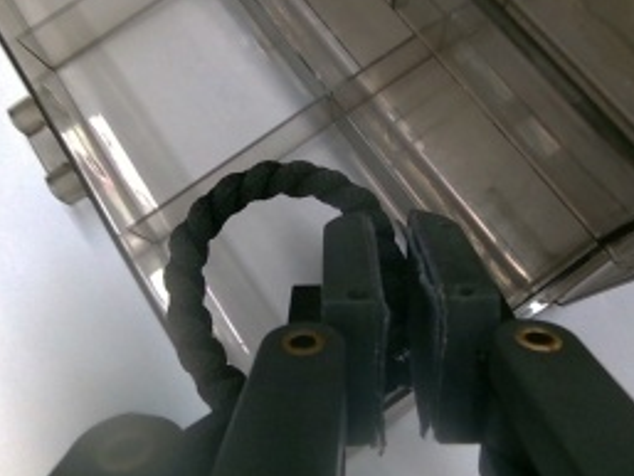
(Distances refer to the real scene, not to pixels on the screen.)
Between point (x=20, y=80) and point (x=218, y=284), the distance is 97 millimeters.
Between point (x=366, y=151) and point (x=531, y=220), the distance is 51 millimeters.
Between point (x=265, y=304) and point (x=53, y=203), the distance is 74 millimeters.
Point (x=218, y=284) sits 155 millimeters from the camera.
